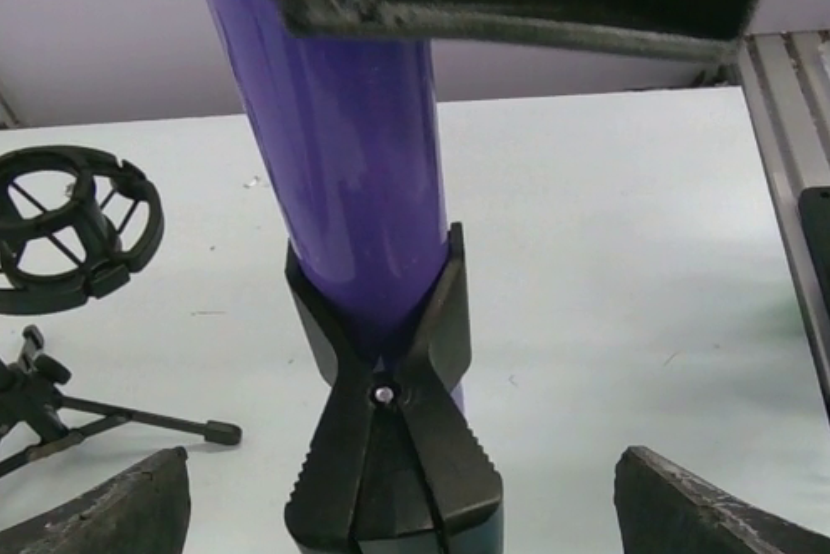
Q: Measure the gap from the fingertips to the clip at pixel (390, 474).
A: roughly 1.7 centimeters
